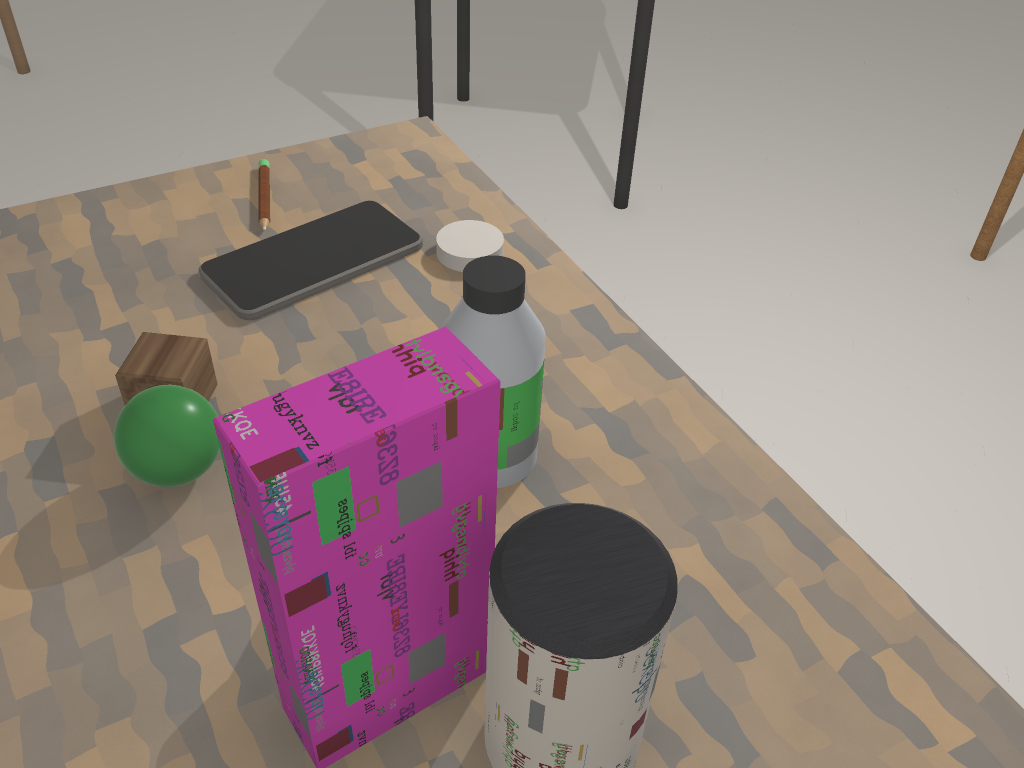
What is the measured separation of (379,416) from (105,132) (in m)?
1.96

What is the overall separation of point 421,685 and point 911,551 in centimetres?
102.6

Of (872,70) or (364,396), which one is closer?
(364,396)

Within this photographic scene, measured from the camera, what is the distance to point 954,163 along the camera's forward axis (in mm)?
2040

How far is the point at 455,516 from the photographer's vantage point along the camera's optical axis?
0.35 m

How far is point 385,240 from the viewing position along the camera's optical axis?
0.68 meters

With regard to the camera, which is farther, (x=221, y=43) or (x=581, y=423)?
(x=221, y=43)

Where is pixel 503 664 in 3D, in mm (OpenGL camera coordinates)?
(-3, -100, -344)

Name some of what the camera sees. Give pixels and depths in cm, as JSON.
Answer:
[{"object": "box", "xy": [370, 534], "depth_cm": 33.0}, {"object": "phone", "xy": [308, 259], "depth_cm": 66.1}]

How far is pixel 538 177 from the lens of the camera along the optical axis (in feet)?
6.36

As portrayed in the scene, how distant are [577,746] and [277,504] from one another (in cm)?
14.9

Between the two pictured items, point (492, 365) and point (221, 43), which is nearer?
point (492, 365)

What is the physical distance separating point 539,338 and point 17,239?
0.42m

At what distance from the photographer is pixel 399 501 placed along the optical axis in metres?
0.33

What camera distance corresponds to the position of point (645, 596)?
12.93 inches

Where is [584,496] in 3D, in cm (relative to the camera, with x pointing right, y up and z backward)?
(3.9, -6.1, -52.2)

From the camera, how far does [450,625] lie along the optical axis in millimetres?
397

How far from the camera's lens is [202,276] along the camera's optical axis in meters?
0.65
